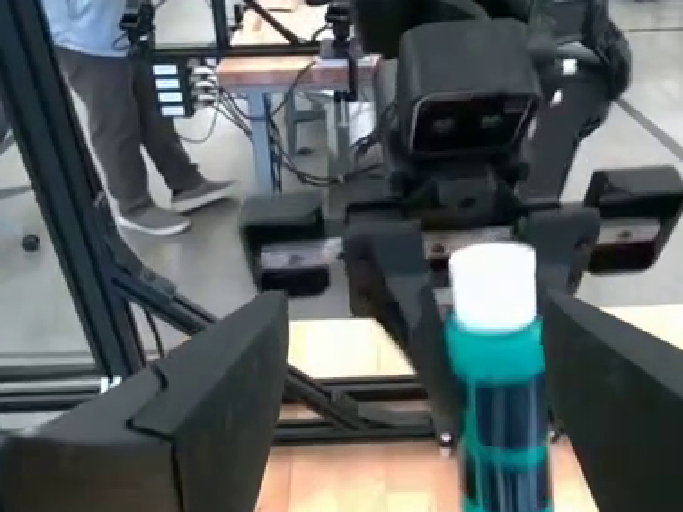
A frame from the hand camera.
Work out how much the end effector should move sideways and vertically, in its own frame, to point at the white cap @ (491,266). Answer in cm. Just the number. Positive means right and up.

2.8, -2.4

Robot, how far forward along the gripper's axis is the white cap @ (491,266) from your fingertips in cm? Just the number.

7.1

